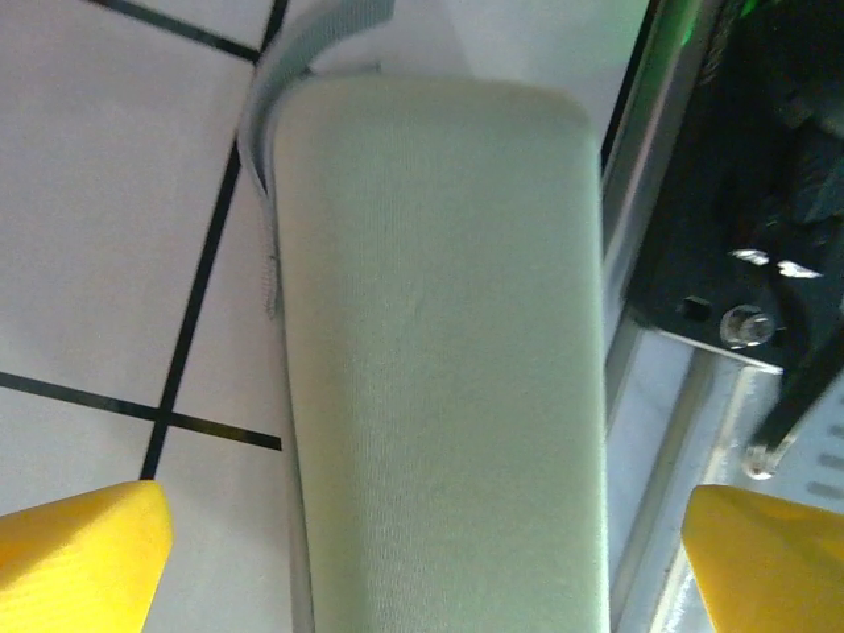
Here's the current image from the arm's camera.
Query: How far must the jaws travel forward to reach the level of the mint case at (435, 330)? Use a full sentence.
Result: Along the gripper's pointing direction, the mint case at (435, 330) lies ahead of the fingertips by 2.5 cm.
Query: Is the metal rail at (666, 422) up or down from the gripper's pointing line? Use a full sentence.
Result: In gripper coordinates, the vertical direction toward the metal rail at (666, 422) is down.
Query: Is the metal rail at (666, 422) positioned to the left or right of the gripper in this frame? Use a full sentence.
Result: From the hand's current position, the metal rail at (666, 422) is to the right.
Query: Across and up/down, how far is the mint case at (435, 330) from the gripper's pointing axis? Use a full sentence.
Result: To line the gripper up with the mint case at (435, 330) in its own frame, it should move 0.2 cm right and 2.4 cm up.
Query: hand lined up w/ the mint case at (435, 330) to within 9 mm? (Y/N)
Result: N
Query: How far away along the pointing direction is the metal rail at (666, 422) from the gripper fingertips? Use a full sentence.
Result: The metal rail at (666, 422) lies ahead of the gripper tips, along the gripper axis, by 7.0 cm.
